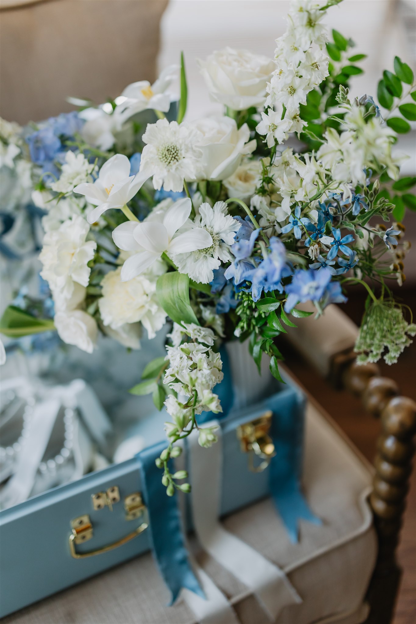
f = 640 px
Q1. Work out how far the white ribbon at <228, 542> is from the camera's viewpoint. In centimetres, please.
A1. Somewhere near 71.1 cm.

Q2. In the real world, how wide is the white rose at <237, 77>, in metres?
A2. Looks like 0.059 m.

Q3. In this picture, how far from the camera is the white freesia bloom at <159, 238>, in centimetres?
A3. The camera is 49.9 cm from the white freesia bloom at <159, 238>.

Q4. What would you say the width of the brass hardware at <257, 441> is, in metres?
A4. Best guess: 0.036 m.

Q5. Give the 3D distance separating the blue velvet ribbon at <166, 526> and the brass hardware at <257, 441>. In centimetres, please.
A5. It comes to 13.5 cm.

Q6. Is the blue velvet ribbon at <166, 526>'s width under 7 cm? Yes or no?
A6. Yes

